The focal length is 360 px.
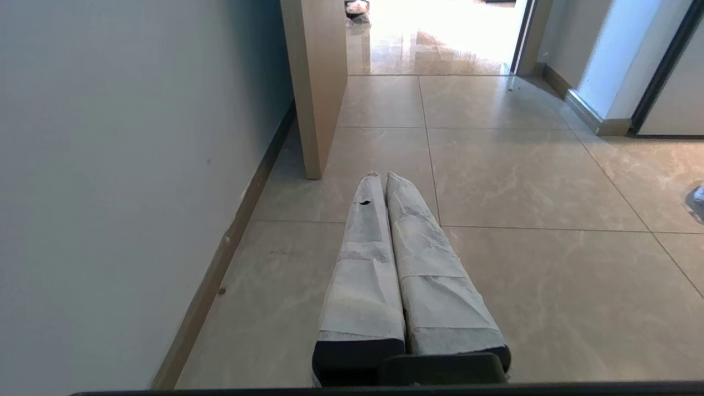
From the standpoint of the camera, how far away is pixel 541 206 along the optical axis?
113.7cm

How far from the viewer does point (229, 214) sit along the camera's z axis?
3.340 ft

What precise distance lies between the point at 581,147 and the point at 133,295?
1543mm

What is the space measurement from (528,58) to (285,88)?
131.4 cm

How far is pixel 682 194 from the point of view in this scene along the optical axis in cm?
115.6

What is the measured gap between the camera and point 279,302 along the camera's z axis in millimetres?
894

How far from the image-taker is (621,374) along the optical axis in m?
0.721

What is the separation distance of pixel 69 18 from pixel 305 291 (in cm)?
69.5

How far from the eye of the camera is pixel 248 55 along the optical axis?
3.691ft

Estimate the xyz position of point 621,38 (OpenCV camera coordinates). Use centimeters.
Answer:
(101.0, -61.9, 133.8)

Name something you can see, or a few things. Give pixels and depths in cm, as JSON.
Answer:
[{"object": "bright hallway floor", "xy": [434, 38], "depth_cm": 254.0}]

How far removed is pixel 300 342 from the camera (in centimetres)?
80.9

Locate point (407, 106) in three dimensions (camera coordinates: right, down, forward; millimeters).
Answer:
(261, -461, 1712)

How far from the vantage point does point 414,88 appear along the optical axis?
6.176 feet

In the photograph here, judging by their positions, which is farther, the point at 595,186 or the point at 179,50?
the point at 595,186

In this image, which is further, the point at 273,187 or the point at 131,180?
the point at 273,187

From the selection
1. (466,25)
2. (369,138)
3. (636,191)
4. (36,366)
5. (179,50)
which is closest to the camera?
(36,366)

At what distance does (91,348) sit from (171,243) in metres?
0.243
